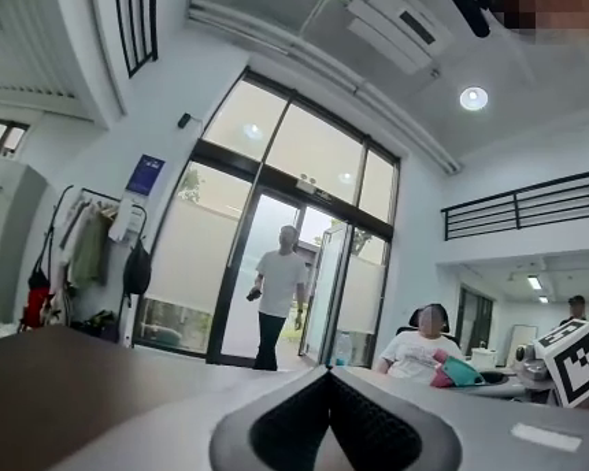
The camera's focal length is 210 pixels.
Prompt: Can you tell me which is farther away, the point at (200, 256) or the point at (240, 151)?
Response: point at (240, 151)

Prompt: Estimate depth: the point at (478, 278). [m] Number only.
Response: 4.08

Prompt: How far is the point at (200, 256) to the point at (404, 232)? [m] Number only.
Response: 3.25

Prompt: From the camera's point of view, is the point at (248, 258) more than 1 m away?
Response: Yes.

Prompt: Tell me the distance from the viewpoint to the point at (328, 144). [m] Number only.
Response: 3.51

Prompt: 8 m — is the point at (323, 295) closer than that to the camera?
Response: Yes.

